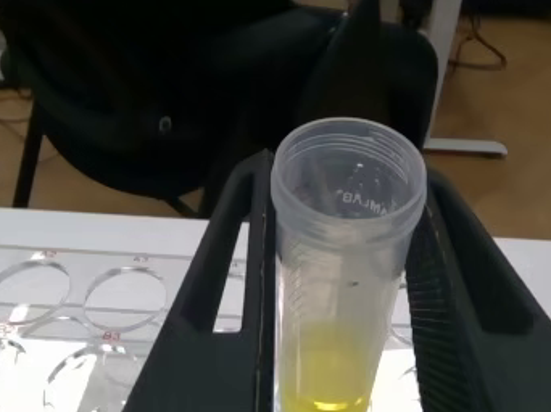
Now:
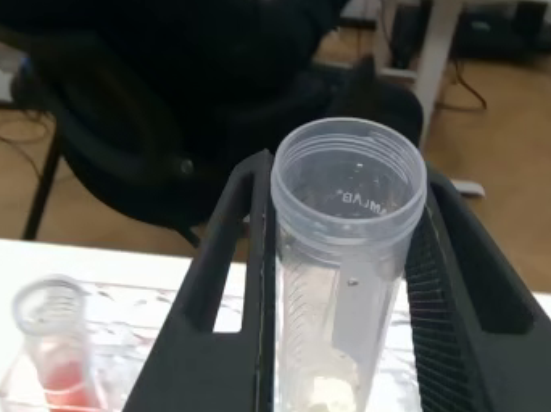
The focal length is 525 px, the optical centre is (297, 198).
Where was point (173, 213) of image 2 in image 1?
[157, 181]
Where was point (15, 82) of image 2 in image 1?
[3, 59]
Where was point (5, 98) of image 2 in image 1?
out of view
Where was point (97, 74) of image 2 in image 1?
[48, 16]
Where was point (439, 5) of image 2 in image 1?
out of view
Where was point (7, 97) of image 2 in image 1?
out of view
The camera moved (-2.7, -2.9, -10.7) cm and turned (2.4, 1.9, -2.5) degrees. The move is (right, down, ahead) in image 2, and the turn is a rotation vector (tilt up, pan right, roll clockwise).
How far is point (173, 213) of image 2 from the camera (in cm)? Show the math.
In image 1: (157, 181)
Lens distortion: small
Without the rotation = (157, 181) rotated by (-2.4, -1.9, 2.5) degrees = (139, 196)
Parallax in x = 139 − 173 = -34 px
Pixels from centre = 139 − 297 = -158 px
Depth = (focal length × move right − pixels from centre × move ahead) / parallax = (525 × (-2.7) − (-158) × (-10.7)) / (-34) = (-1417.5 − 1690.6) / (-34) = -3108.1 / (-34) = 91.4 cm
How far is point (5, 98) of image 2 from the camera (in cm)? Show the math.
In image 1: out of view, so can't triangulate
Depth by eye ≈ 195.2 cm
